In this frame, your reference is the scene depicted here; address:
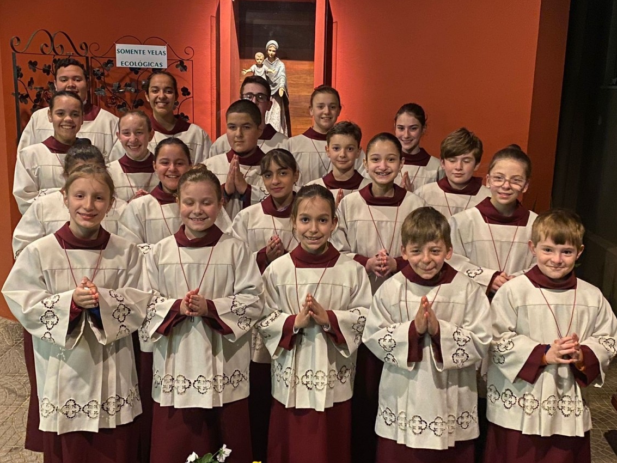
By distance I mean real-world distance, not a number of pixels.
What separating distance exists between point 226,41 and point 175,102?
3.17ft

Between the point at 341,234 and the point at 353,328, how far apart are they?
0.81 meters

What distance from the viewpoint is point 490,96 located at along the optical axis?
18.2ft

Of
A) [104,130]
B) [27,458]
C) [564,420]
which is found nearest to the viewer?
[564,420]

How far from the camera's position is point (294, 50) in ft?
19.1

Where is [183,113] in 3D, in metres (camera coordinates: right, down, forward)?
(-1.18, -1.12, 6.18)

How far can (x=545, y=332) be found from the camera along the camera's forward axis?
3074mm

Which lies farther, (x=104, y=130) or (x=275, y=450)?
(x=104, y=130)

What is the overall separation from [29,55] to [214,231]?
11.8 ft

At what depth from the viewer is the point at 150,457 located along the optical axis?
11.4 feet

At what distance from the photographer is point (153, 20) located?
597 cm

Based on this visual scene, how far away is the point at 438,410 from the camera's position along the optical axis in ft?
10.0

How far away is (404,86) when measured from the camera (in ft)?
18.8

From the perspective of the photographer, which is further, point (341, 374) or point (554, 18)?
point (554, 18)

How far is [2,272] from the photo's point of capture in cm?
620

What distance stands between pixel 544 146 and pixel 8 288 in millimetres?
4392

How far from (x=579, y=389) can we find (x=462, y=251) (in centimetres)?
104

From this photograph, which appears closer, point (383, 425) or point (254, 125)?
point (383, 425)

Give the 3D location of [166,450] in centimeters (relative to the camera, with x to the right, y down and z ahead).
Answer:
(-71, 110, 329)

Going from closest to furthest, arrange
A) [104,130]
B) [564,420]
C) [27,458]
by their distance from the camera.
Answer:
[564,420] < [27,458] < [104,130]

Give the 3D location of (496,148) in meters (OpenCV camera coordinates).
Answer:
(1.63, -0.71, 5.62)

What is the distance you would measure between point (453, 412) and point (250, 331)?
1.08 meters

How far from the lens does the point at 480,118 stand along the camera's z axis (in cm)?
559
